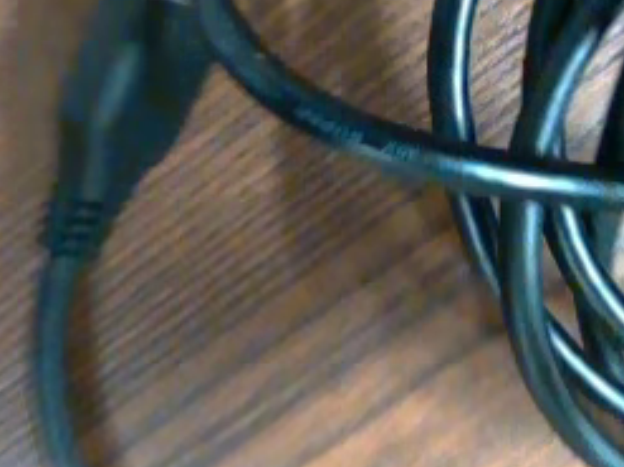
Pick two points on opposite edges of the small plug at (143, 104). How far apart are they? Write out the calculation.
Actual size ≈ 1.9 cm
Edge pixels: (71, 72), (184, 123)
Apparent size = √((184 - 71)² + (123 - 72)²) = 124 px
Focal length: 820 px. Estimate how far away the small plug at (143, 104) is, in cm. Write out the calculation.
Depth = focal length · actual size / apparent size = 820 · 1.9 / 124 = 12.6 cm
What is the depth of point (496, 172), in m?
0.102
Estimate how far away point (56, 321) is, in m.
0.137
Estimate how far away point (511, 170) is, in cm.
10.2
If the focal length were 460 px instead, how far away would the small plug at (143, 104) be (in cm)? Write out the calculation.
Depth = focal length · actual size / apparent size = 460 · 1.9 / 124 = 7.0 cm
